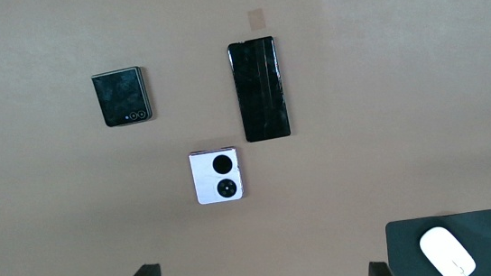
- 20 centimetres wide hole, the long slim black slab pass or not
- Yes.
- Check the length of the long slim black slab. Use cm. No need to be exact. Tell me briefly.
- Roughly 16 centimetres at its longest.
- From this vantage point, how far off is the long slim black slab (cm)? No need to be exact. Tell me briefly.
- Looks like 55 centimetres.
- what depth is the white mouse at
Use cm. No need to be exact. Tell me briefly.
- About 59 centimetres.
